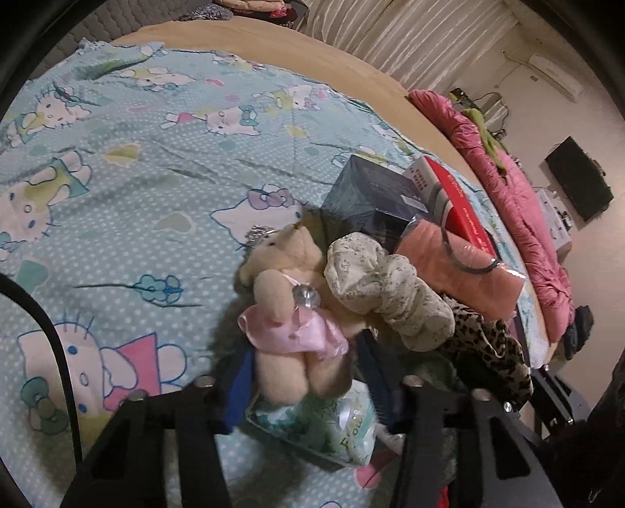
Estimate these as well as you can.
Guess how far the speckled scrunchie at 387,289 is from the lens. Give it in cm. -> The camera is 10.7 centimeters from the speckled scrunchie at 387,289.
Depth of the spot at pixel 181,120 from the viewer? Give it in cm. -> Depth: 18.8 centimeters.
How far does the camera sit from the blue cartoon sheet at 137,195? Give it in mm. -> 135 millimeters.
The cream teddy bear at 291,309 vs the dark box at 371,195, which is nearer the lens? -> Closer: the cream teddy bear
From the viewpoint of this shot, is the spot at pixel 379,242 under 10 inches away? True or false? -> True
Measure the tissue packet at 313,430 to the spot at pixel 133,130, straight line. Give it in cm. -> About 28.2 centimeters.
